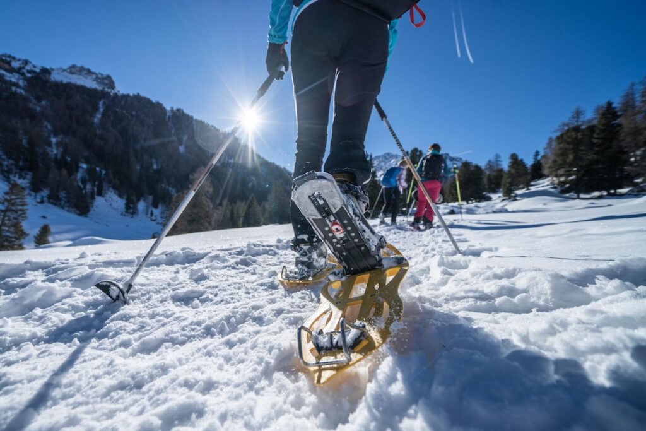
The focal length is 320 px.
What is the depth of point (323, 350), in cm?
56.9
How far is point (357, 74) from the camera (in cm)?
84.3
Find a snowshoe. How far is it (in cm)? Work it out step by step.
Position in the image: (352, 318)
Edges: (310, 370), (404, 257)
Size in pixels = sqrt((404 - 310)^2 + (370 - 257)^2) = 147 px
Physical size: about 30.1 cm
Depth = focal length * physical size / size in pixels = 320 * 30.1 / 147 = 65.5 cm
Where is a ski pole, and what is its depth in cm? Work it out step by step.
Position in the image: (199, 181)
Edges: (111, 299), (276, 70)
Size in pixels = sqrt((276 - 111)^2 + (299 - 70)^2) = 282 px
Physical size: about 91.5 cm
Depth = focal length * physical size / size in pixels = 320 * 91.5 / 282 = 103.8 cm
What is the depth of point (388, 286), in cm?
68.6
